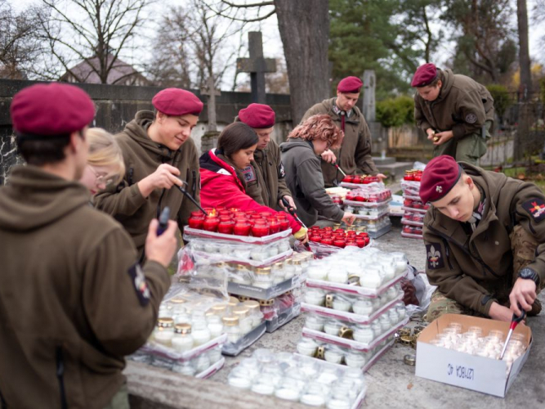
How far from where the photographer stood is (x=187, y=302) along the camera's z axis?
134 inches

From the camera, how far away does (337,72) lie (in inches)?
955

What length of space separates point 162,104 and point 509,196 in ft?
7.63

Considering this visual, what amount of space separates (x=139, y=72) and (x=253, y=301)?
13523 mm

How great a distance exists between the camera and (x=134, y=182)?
3.65m

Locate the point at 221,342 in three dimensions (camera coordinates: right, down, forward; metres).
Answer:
(-0.29, 0.78, 3.08)

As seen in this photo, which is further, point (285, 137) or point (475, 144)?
point (285, 137)

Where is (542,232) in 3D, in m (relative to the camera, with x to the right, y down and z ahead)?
(1.65, 0.17, 3.32)

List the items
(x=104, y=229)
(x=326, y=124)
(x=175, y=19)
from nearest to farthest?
(x=104, y=229)
(x=326, y=124)
(x=175, y=19)

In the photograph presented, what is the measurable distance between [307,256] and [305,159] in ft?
6.10

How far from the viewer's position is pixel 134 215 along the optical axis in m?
3.64

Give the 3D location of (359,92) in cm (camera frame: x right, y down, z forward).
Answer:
(108, -141, 679)

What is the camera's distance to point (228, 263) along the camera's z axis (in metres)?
3.57

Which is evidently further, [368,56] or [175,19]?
[368,56]

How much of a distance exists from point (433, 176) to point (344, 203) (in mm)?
3395

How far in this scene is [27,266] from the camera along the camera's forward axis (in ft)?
5.74

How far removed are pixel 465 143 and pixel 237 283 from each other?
3.77 m

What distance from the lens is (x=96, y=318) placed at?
5.86 feet

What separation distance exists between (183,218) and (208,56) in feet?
60.5

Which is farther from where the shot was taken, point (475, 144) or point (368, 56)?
point (368, 56)

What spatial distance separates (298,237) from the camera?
447 centimetres

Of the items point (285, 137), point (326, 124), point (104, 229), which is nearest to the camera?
point (104, 229)

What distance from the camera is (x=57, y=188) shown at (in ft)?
5.77
